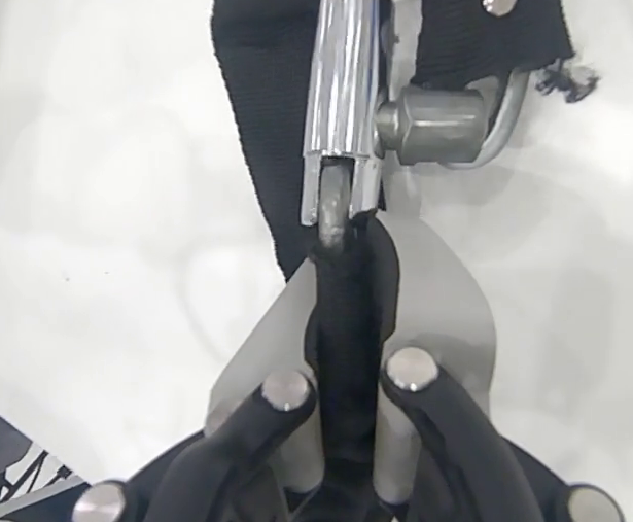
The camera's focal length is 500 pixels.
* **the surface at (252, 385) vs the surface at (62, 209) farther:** The surface at (62, 209).
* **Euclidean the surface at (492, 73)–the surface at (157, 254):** 0.141 meters.
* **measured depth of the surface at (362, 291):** 0.111 meters.
